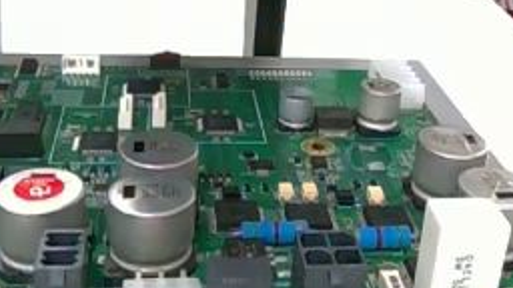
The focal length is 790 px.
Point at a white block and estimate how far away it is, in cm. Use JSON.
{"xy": [463, 253], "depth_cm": 14.9}
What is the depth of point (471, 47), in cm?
76.2
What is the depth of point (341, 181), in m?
0.205
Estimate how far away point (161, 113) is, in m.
0.226
